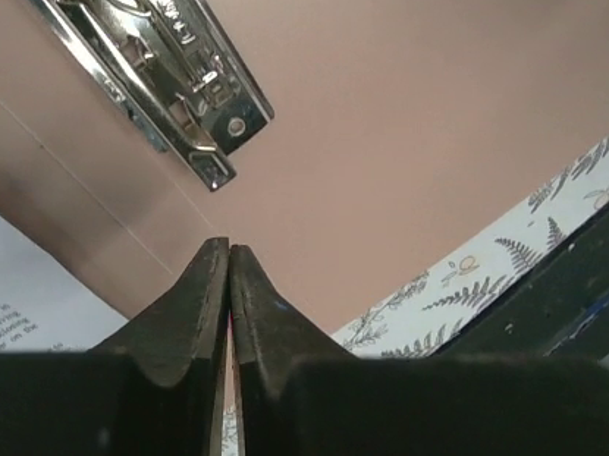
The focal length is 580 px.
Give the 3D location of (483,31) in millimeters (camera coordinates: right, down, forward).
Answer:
(58, -64, 190)

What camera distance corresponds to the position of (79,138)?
149 mm

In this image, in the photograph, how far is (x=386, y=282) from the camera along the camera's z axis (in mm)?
243

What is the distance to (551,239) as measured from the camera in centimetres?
28.0

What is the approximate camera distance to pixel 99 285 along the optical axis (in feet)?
0.589

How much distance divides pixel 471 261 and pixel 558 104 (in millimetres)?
74

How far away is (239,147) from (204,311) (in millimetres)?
86

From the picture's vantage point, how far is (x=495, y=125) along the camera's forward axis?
218 mm

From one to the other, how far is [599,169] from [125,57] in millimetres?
213

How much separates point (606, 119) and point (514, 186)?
47 mm

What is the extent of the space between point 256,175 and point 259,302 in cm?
8.7

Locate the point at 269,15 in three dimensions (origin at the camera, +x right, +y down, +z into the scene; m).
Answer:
(-0.010, -0.058, 0.153)

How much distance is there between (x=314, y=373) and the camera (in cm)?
3.3

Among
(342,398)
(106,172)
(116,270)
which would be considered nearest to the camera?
(342,398)

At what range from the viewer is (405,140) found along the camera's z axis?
0.202 m

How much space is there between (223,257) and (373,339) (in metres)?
0.147

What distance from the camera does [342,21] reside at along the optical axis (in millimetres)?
164

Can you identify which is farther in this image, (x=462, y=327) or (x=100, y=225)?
(x=462, y=327)

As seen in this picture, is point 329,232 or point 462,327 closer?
point 329,232

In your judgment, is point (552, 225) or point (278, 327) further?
point (552, 225)

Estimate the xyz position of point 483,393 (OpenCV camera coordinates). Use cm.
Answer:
(1.0, 0.9, 3.4)

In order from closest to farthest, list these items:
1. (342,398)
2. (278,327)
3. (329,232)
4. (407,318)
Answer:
1. (342,398)
2. (278,327)
3. (329,232)
4. (407,318)

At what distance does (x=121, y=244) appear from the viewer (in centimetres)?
17.4
